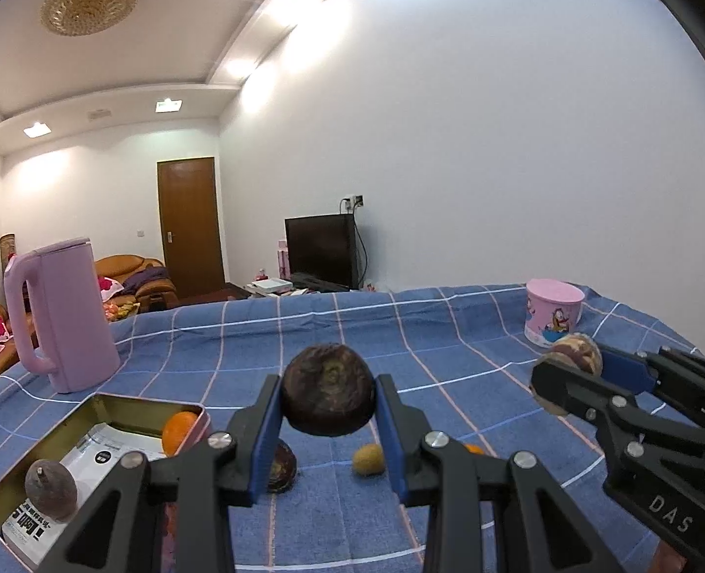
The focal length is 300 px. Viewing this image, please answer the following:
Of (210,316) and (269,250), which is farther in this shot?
(269,250)

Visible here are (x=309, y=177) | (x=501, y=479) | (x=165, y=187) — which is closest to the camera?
(x=501, y=479)

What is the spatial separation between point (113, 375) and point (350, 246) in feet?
4.801

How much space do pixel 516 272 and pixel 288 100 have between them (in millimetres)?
2227

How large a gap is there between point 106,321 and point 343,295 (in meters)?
0.392

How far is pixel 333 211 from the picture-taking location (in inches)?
79.22

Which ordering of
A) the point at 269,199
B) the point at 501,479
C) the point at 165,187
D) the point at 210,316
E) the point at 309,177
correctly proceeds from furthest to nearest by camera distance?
the point at 165,187
the point at 269,199
the point at 309,177
the point at 210,316
the point at 501,479

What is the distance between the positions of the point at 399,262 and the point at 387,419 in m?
1.552

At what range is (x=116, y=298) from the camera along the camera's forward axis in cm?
243.6

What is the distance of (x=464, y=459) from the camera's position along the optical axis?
0.067 meters

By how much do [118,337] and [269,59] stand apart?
3113 mm

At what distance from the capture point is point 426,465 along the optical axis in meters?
0.071

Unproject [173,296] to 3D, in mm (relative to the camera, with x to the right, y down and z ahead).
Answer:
(-1953, 85, 2873)

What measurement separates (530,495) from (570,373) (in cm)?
7.1

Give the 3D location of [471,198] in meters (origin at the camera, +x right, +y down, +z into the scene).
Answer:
(0.517, -0.385, 1.195)

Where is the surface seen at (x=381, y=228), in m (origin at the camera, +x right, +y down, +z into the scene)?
(0.167, -0.326, 1.673)

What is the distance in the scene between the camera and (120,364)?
36.8cm

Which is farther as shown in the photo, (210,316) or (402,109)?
(402,109)

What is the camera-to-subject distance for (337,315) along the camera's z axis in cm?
44.9

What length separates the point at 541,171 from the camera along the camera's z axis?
902 mm

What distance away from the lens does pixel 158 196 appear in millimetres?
3438

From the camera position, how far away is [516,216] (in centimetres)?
104.0

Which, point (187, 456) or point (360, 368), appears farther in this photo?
point (360, 368)
